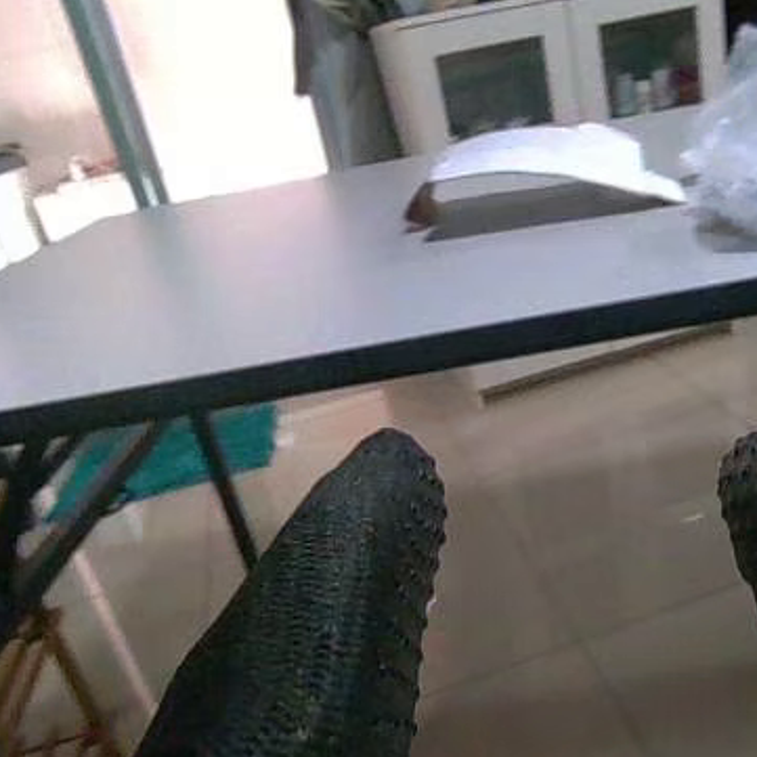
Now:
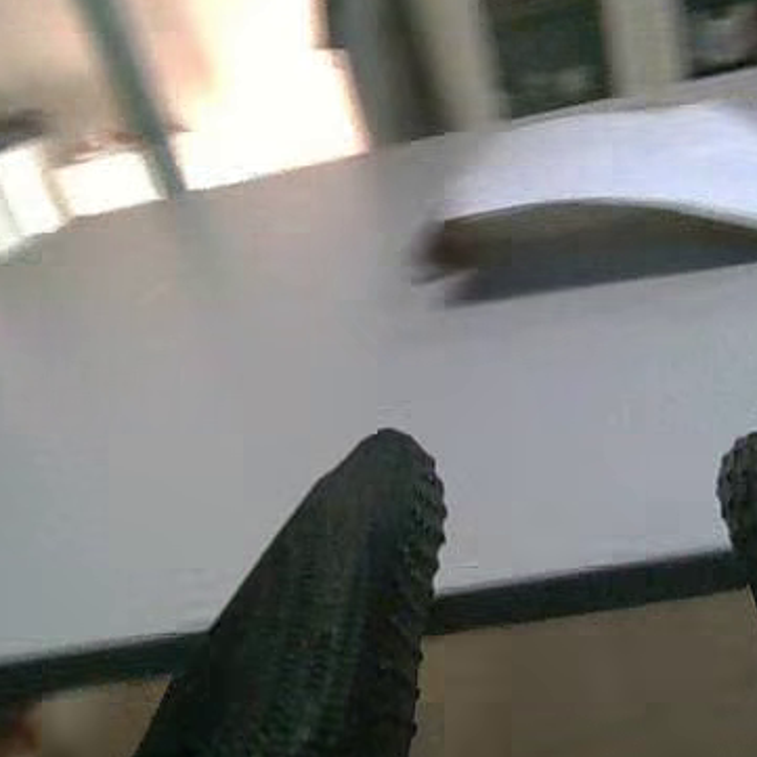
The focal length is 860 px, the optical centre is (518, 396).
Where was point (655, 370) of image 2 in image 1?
[554, 261]
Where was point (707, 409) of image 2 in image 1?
[580, 273]
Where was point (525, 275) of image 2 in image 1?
[475, 227]
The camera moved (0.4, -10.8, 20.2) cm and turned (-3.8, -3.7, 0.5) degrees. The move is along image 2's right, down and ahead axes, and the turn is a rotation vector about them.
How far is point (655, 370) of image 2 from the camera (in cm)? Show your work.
Match in image 1: (554, 261)
Lens distortion: small
Without the rotation = (554, 261) rotated by (3.8, 3.7, -0.5) degrees = (609, 200)
Shift in y = 200 - 370 = -170 px
Pixels from centre = 200 - 396 = -196 px
Depth = (focal length · move down - pixels from centre · move ahead) / shift = (860 · (-10.8) - (-196) · 20.2) / (-170) = (-9288 - (-3959.2)) / (-170) = -5328.8 / (-170) = 31.3 cm
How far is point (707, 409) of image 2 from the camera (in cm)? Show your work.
Match in image 1: (580, 273)
Lens distortion: small
Without the rotation = (580, 273) rotated by (3.8, 3.7, -0.5) degrees = (636, 212)
Shift in y = 212 - 409 = -197 px
Pixels from centre = 212 - 396 = -184 px
Depth = (focal length · move down - pixels from centre · move ahead) / shift = (860 · (-10.8) - (-184) · 20.2) / (-197) = (-9288 - (-3716.8)) / (-197) = -5571.2 / (-197) = 28.3 cm
